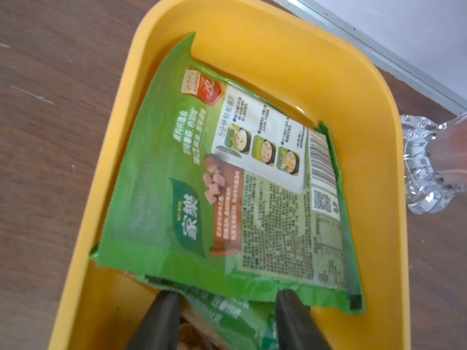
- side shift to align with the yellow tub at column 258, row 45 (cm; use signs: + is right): +2.6
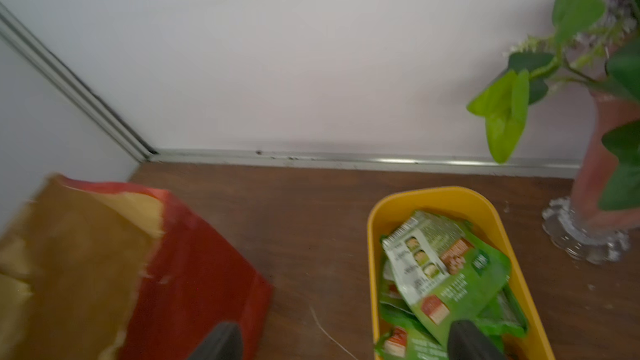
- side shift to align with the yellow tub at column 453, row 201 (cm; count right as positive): +16.6
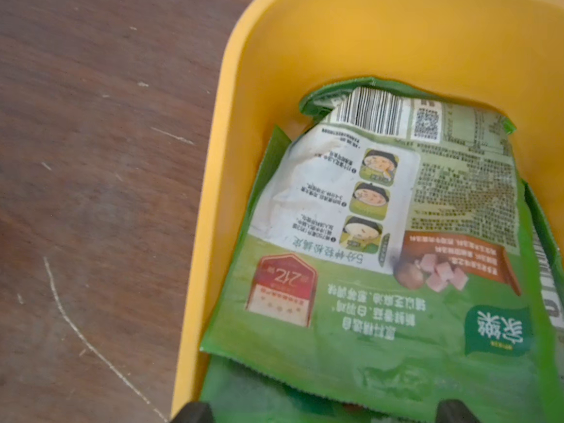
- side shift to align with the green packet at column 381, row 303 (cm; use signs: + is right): +2.6
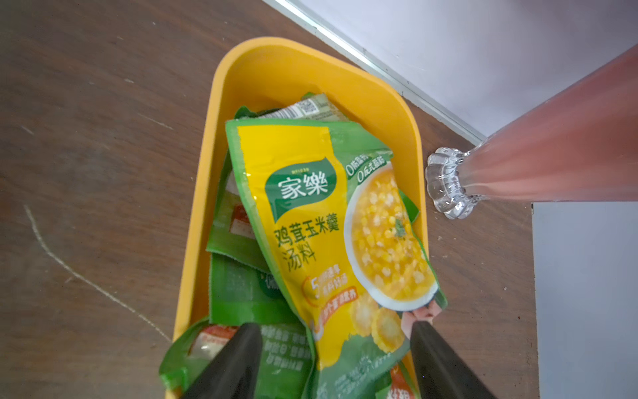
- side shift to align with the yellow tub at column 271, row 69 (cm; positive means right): -4.3
